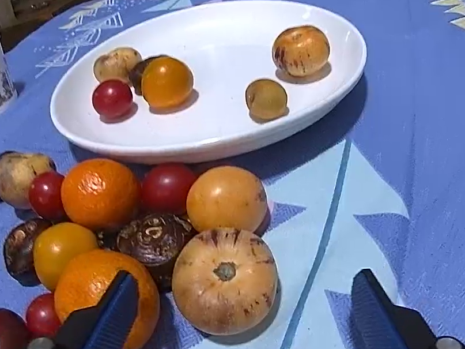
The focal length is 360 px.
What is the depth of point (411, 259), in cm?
16.0
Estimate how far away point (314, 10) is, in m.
0.308
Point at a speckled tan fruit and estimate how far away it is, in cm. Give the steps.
Pixel: (223, 280)
Opposite edges: (171, 281), (277, 281)
Apparent size = 277 - 171 = 106 px
Real size: about 4.3 cm
Depth = focal length * real size / apparent size = 360 * 4.3 / 106 = 14.6 cm
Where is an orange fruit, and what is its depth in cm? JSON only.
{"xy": [98, 188], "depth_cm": 17.1}
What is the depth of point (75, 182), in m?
0.173
